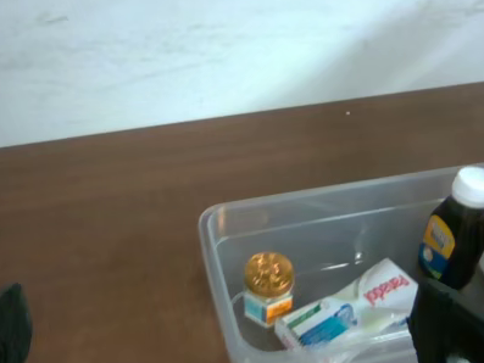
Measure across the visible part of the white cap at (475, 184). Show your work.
Actual size: about 3.2 cm
Edge pixels: (468, 206), (481, 168)
Size in the image = sqrt((481 - 468)^2 + (206 - 168)^2) = 40 px
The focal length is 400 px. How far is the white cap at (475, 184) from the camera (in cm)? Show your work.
Distance from the camera = focal length * actual size / size in the image = 400 * 3.2 / 40 = 32.0 cm
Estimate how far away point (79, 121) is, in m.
0.583
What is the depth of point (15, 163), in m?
0.539
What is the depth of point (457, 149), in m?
0.553
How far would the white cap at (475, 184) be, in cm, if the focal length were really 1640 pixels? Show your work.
Distance from the camera = focal length * actual size / size in the image = 1640 * 3.2 / 40 = 131.2 cm
